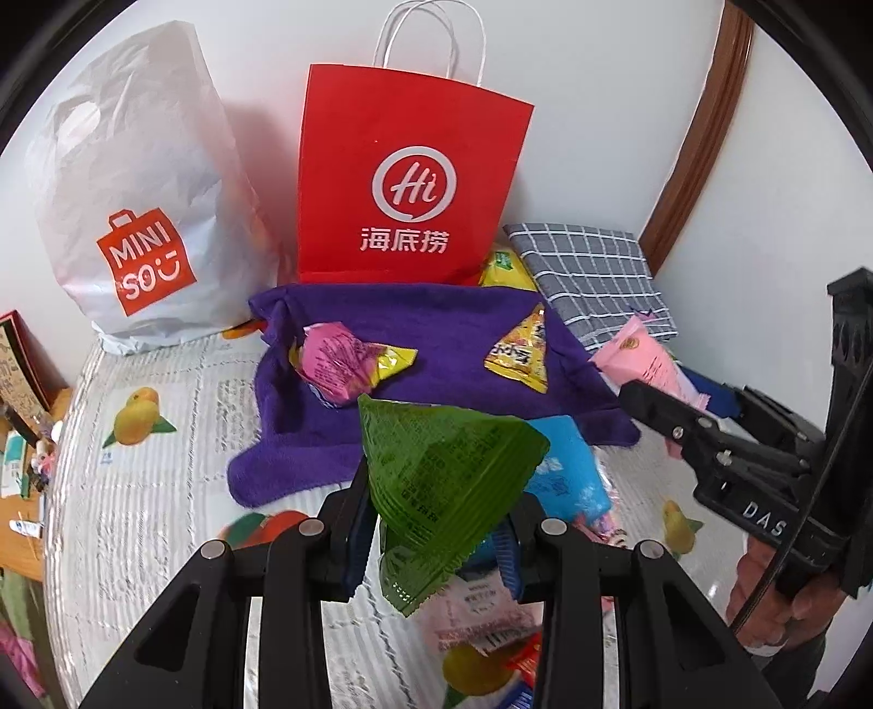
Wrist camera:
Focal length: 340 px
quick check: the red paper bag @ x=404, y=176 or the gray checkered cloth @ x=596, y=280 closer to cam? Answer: The red paper bag is the nearer one.
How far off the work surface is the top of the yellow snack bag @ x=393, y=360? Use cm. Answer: Its top is 4.2 cm up.
